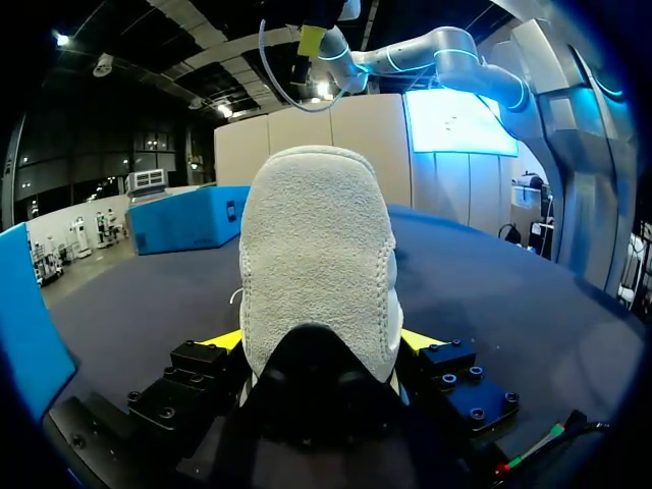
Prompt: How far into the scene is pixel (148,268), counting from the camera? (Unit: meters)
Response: About 0.343 m.

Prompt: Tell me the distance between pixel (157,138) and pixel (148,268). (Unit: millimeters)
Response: About 6476 mm.

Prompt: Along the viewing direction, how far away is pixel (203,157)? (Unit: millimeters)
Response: About 5572 mm.

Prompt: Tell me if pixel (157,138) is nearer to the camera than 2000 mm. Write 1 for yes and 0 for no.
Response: 0

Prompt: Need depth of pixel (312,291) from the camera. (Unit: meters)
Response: About 0.084 m.

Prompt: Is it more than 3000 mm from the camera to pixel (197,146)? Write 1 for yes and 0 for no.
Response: 1

